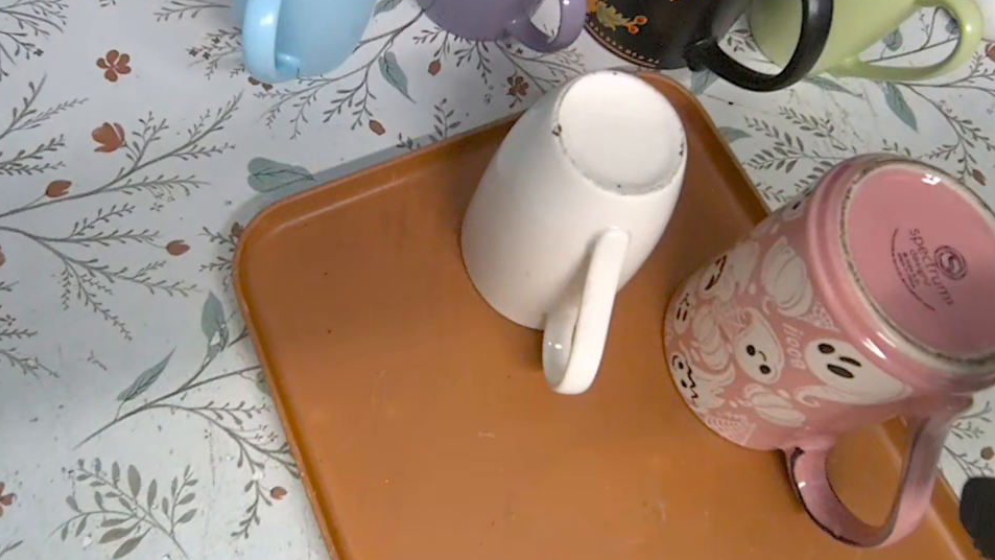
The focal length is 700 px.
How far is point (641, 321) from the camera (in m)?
0.348
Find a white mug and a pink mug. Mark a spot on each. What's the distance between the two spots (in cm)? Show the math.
White mug: pixel (564, 219), depth: about 26.7 cm
Pink mug: pixel (835, 308), depth: about 24.0 cm
Offset in the image plane: about 9.2 cm
Depth offset = 26.7 - 24.0 = 2.7 cm
Total distance = sqrt(offset in the image plane^2 + depth offset^2) = sqrt(9.2^2 + 2.7^2) = 9.6 cm
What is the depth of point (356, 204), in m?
0.347
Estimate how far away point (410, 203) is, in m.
0.352
